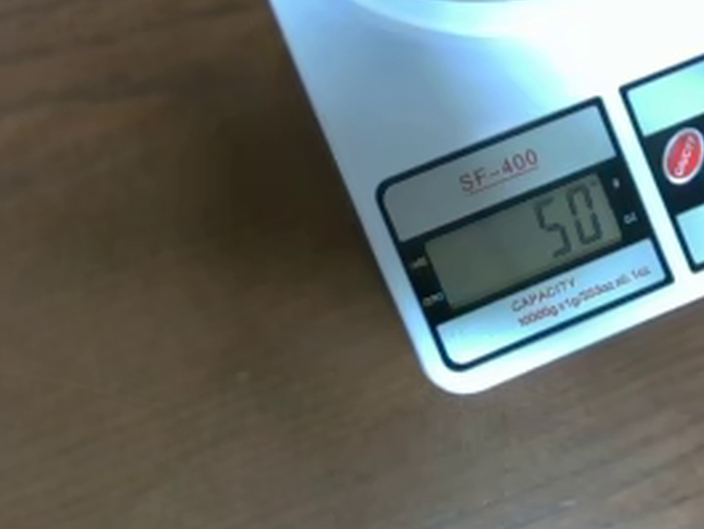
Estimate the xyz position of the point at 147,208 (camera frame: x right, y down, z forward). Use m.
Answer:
(-0.057, -0.015, 0.265)

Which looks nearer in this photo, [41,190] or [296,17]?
[296,17]

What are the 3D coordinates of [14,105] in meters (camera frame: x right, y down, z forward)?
(-0.095, -0.045, 0.276)

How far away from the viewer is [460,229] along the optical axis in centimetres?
23.3

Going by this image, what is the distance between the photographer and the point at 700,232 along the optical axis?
8.96 inches

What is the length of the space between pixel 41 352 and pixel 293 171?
87 mm

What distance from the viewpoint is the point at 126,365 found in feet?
0.844

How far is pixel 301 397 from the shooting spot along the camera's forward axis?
249 mm

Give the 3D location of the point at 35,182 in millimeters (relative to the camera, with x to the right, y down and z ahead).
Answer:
(-89, -23, 271)

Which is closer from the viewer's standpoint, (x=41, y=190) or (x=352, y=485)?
(x=352, y=485)

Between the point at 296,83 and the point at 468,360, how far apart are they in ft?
0.322

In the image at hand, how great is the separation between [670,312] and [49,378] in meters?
0.178

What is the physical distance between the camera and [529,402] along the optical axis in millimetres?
240

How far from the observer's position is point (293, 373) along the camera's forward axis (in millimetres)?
251

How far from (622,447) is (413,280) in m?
0.077

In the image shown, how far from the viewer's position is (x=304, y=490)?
9.61 inches

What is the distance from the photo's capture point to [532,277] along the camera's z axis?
230 millimetres

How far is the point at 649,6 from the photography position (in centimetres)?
23.5

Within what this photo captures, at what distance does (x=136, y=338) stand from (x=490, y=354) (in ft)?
0.331

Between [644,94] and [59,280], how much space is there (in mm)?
173
